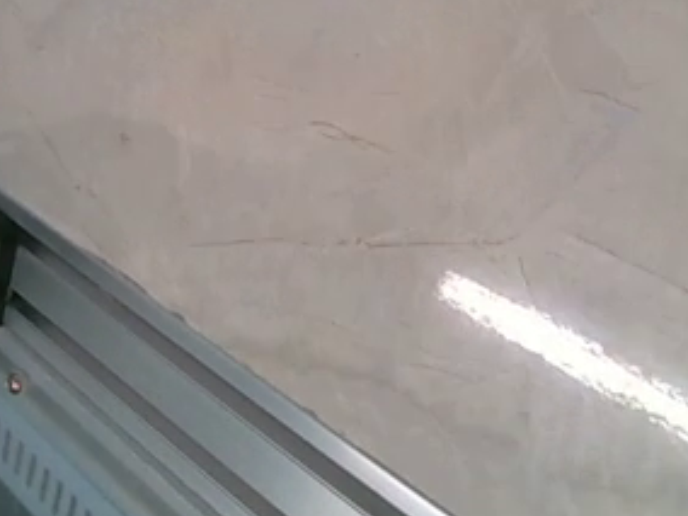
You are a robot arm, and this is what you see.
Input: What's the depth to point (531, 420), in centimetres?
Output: 27 cm.
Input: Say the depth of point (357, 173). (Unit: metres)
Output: 0.30 m.
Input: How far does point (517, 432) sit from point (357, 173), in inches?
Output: 4 in.
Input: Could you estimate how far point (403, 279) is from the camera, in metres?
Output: 0.30 m.
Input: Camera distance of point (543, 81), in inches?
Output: 10 in.
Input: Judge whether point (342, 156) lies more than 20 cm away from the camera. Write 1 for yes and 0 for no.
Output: 1
